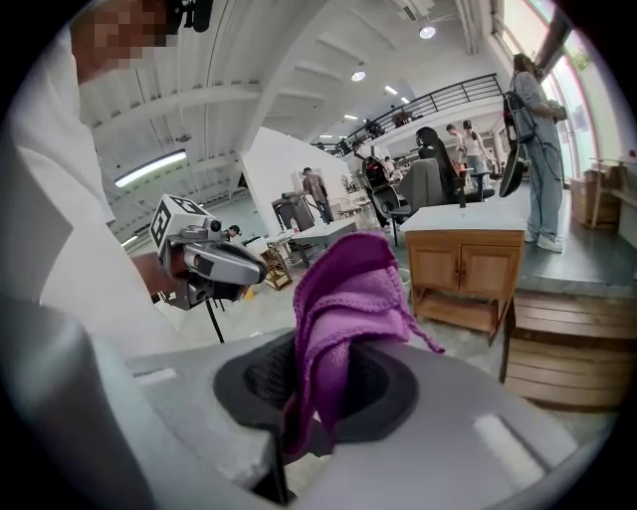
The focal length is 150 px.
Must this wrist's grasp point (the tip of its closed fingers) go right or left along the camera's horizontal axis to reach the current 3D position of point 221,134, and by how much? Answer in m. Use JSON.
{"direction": "left", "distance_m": 1.795}

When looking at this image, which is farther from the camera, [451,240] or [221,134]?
[221,134]

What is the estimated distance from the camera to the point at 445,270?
68.4cm

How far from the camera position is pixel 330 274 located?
10.6 centimetres

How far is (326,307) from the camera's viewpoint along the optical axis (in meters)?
0.099

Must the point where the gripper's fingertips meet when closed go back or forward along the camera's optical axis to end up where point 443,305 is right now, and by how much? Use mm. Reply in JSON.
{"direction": "forward", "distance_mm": 803}

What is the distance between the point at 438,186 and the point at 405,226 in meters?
0.804

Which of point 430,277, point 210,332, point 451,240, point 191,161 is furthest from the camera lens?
point 191,161

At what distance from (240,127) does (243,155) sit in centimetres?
67.4

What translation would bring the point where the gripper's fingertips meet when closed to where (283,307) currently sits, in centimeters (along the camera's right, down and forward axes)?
(-48.2, 68.3, 183.3)

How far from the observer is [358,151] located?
194.6 centimetres

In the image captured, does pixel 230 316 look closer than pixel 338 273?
No

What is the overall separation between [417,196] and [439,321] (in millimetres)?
1040

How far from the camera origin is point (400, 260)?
1.500 m

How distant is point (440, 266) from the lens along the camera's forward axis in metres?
0.702

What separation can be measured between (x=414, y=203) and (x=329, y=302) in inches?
54.57

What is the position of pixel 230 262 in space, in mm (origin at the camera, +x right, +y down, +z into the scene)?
(-101, 11, 156)

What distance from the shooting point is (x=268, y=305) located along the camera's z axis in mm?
2116

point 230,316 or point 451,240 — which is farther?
point 230,316

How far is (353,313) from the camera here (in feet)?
0.312

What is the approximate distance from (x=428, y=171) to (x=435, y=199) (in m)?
0.276

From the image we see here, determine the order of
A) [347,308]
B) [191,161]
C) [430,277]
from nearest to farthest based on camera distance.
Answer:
[347,308], [430,277], [191,161]

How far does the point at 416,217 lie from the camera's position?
0.846 metres

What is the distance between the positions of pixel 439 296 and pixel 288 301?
5.855 feet

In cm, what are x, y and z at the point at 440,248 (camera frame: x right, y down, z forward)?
(63.6, -2.4, 66.3)

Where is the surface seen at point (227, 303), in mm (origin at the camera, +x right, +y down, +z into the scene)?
(-1813, 994, 2619)

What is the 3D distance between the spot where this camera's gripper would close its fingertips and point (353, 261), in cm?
5.7
